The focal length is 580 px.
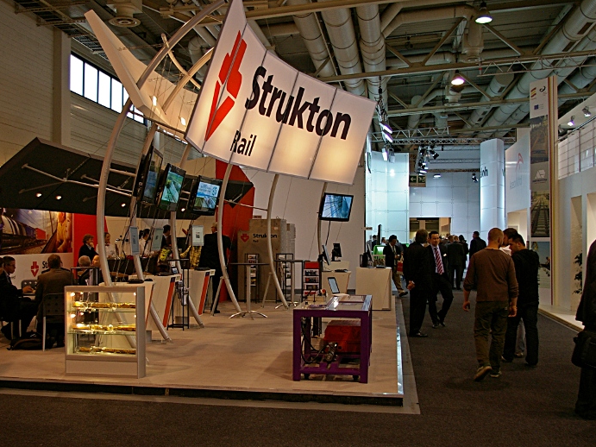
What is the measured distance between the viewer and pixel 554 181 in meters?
12.3

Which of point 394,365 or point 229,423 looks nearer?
point 229,423

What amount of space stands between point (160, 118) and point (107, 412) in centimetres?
342

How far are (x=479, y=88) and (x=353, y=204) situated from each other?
473cm

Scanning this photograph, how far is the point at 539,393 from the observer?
566cm

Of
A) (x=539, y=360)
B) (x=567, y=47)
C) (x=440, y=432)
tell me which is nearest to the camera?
(x=440, y=432)

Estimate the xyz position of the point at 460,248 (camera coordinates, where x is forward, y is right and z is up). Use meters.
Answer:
(16.88, 4.63, -0.71)

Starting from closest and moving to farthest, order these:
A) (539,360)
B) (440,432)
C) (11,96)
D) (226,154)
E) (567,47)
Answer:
1. (440,432)
2. (226,154)
3. (539,360)
4. (11,96)
5. (567,47)

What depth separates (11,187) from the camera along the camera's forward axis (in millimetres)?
7284

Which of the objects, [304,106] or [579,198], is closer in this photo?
[304,106]

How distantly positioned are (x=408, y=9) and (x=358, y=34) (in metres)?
1.25

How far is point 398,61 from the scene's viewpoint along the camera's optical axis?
698 inches

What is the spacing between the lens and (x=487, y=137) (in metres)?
26.9

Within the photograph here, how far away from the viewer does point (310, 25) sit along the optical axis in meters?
11.4

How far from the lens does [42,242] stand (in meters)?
12.5

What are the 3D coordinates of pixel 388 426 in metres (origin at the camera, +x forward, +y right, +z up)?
(4.55, 0.71, -1.59)

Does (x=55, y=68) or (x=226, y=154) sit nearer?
(x=226, y=154)

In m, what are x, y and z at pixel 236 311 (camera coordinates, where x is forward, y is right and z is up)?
(11.16, -1.19, -1.70)

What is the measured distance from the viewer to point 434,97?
1980 cm

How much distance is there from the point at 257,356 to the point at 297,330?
1361 mm

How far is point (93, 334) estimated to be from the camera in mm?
5847

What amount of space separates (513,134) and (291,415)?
81.9 feet

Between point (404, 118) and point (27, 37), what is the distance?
16.2 meters
